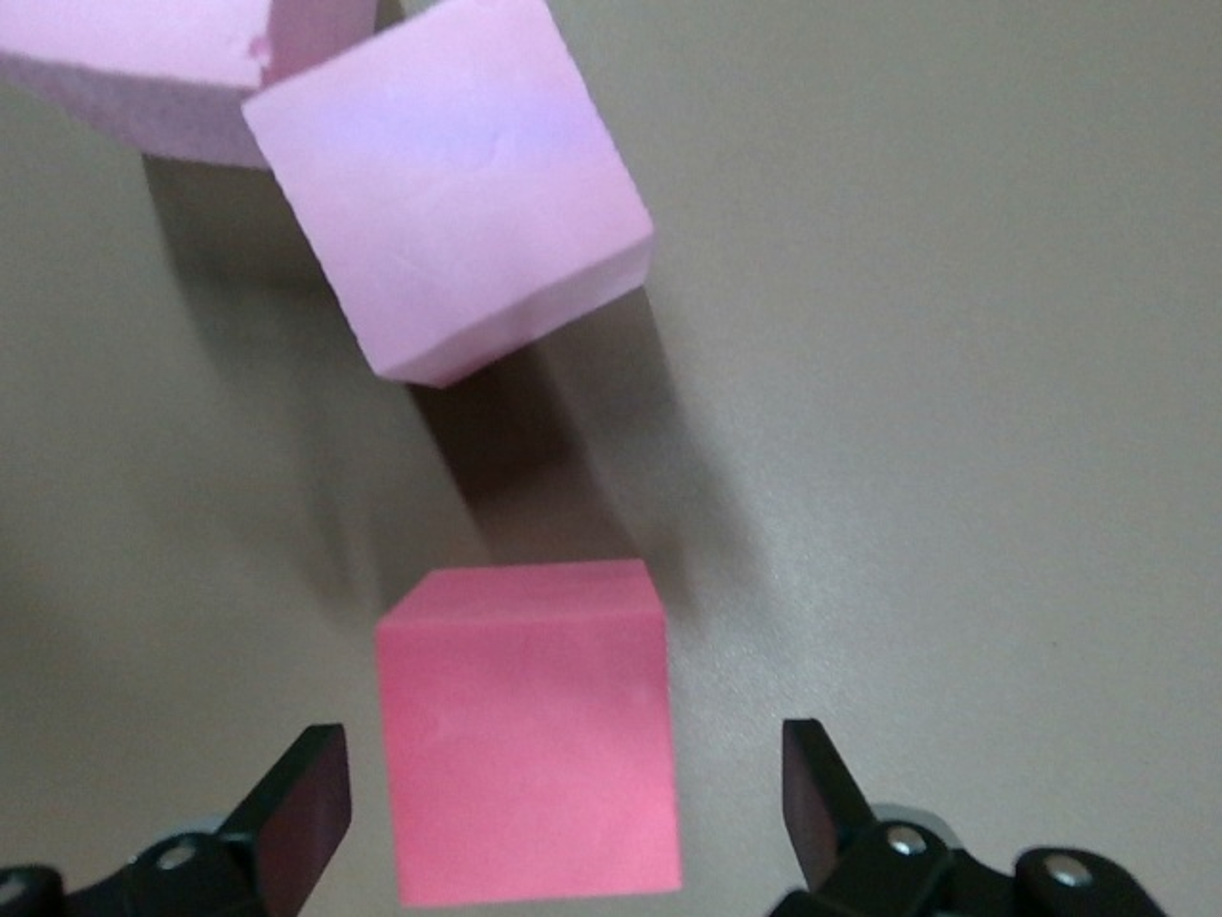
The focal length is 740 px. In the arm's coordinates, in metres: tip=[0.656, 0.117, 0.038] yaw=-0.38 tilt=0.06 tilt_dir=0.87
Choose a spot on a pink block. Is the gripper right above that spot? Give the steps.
Pink block: pixel (524, 673)
Where the gripper would land: (566, 730)
Gap right in the picture ≈ -0.007 m
Gap up in the picture ≈ 0.019 m
Picture right, in the arm's axes = (cos(yaw), sin(yaw)) = (cos(-0.38), sin(-0.38)) = (0.929, -0.371)
Picture up, in the arm's axes = (-sin(yaw), cos(yaw)) = (0.371, 0.929)
Move = gap right · picture right + gap up · picture up = -0.007 · (0.929, -0.371) + 0.019 · (0.371, 0.929) = (0.001, 0.020) m
New position = tip + move = (0.656, 0.117) + (0.001, 0.020) = (0.657, 0.137) m
Distance to move = √(0.001² + 0.020²) = 0.02002 m
Lined up (within 0.02 m)? 0.02002 ≥ 0.02, so no
